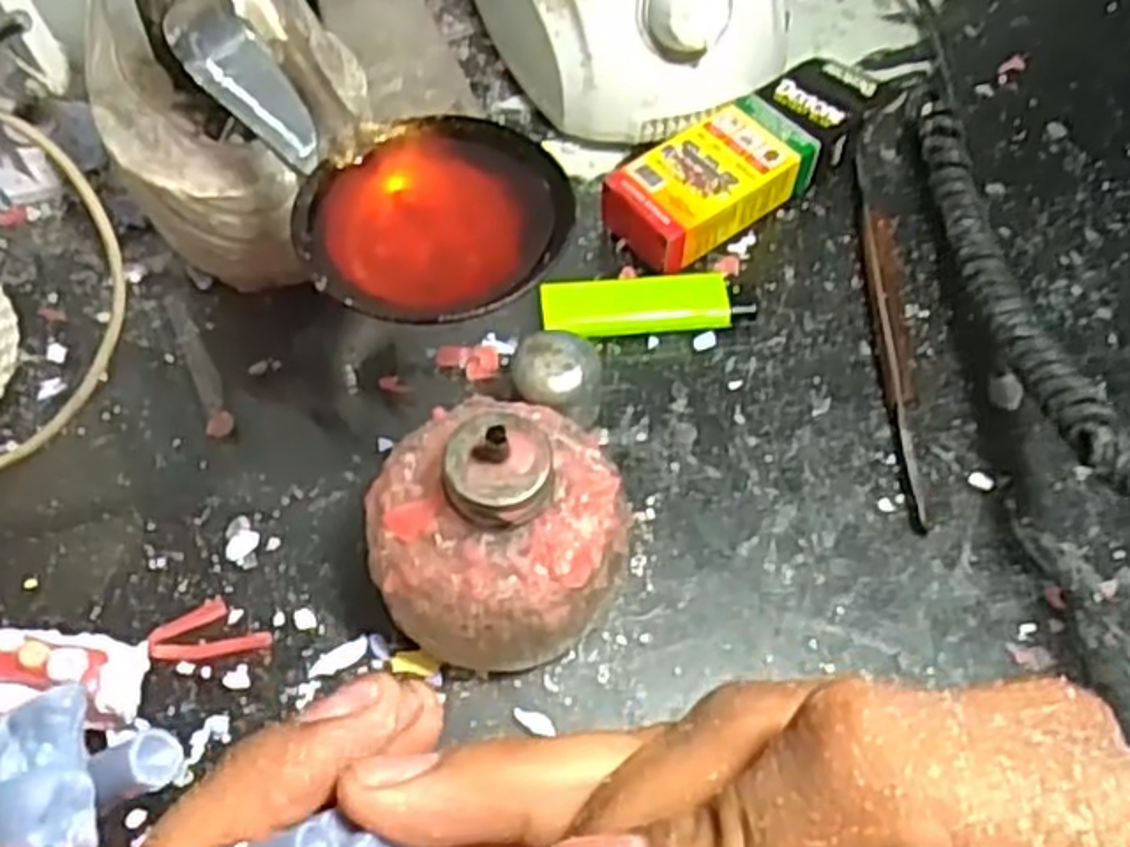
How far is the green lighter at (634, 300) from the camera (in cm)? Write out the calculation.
Endpoints: (539, 314), (757, 300)
Real span ≈ 7.9 cm
Span in the image = sqrt((757 - 539)^2 + (314 - 300)^2) = 218 px
Focal length ≈ 1050 px
Depth = focal length * real span / span in the image = 1050 * 7.9 / 218 = 38.1 cm
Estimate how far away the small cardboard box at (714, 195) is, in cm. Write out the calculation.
Endpoints: (619, 240), (781, 138)
Real span ≈ 7.4 cm
Span in the image = sqrt((781 - 619)^2 + (240 - 138)^2) = 191 px
Depth = focal length * real span / span in the image = 1050 * 7.4 / 191 = 40.7 cm
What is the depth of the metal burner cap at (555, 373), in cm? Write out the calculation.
Endpoints: (574, 334), (574, 422)
Real span ≈ 2.9 cm
Span in the image = 422 - 334 = 88 px
Depth = focal length * real span / span in the image = 1050 * 2.9 / 88 = 34.6 cm
